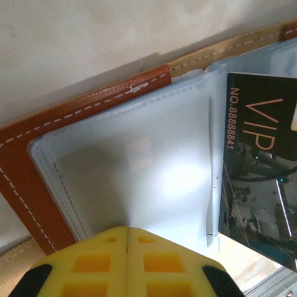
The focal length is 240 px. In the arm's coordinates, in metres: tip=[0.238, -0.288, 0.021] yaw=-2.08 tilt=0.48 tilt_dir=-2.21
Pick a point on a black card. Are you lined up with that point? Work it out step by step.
Black card: at (274, 174)
Spot straight below the gripper: (118, 225)
Gap right in the image ≈ 0.045 m
Gap up in the image ≈ 0.028 m
Image right, in the arm's axes = (cos(yaw), sin(yaw)) = (cos(-2.08), sin(-2.08)) = (-0.487, -0.873)
Image up, in the arm's axes = (-sin(yaw), cos(yaw)) = (0.873, -0.487)
Move = gap right * image right + gap up * image up = 0.045 * (-0.487, -0.873) + 0.028 * (0.873, -0.487) = (0.003, -0.053) m
Goal = tip + move = (0.238, -0.288) + (0.003, -0.053) = (0.241, -0.341) m
Length of the move = sqrt(0.003^2 + (-0.053)^2) = 0.053 m
Lined up (within 0.02 m)? 0.053 >= 0.02, so no
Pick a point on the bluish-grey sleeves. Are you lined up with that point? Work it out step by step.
Bluish-grey sleeves: at (136, 161)
Spot straight below the gripper: (118, 225)
Gap right in the image ≈ 0.002 m
Gap up in the image ≈ 0.035 m
Image right, in the arm's axes = (cos(yaw), sin(yaw)) = (cos(-2.08), sin(-2.08)) = (-0.487, -0.873)
Image up, in the arm's axes = (-sin(yaw), cos(yaw)) = (0.873, -0.487)
Move = gap right * image right + gap up * image up = 0.002 * (-0.487, -0.873) + 0.035 * (0.873, -0.487) = (0.030, -0.019) m
Goal = tip + move = (0.238, -0.288) + (0.030, -0.019) = (0.268, -0.307) m
Length of the move = sqrt(0.030^2 + (-0.019)^2) = 0.036 m
Lined up (within 0.02 m)? 0.036 >= 0.02, so no
